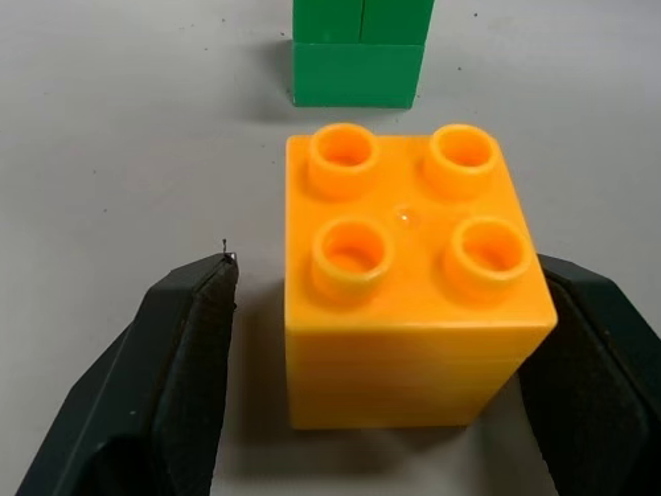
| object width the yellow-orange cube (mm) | 33 |
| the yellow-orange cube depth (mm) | 66 |
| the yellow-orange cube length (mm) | 49 |
